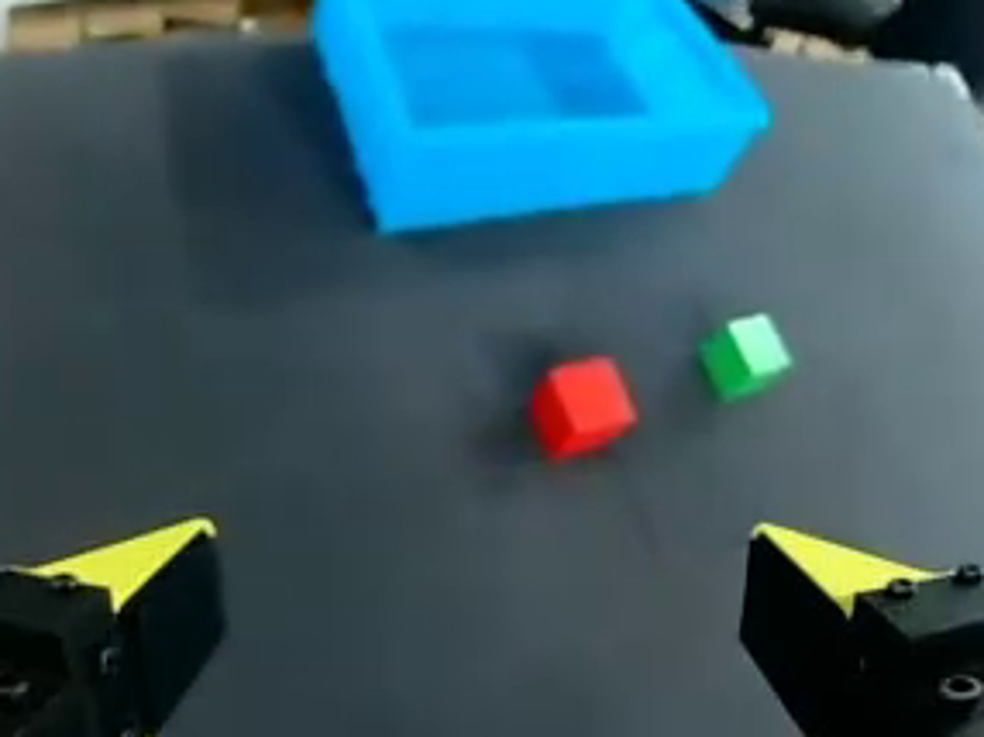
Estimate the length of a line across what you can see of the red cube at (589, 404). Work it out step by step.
True size: about 4.5 cm
Edges: (531, 424), (629, 391)
Apparent size = sqrt((629 - 531)^2 + (424 - 391)^2) = 103 px
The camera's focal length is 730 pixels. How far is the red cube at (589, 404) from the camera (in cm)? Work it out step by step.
Distance = focal length * true size / apparent size = 730 * 4.5 / 103 = 31.9 cm
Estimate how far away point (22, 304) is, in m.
0.274
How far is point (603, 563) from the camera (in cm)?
28.6
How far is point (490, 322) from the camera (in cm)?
34.2
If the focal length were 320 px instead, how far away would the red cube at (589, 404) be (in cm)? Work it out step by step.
Distance = focal length * true size / apparent size = 320 * 4.5 / 103 = 14.0 cm
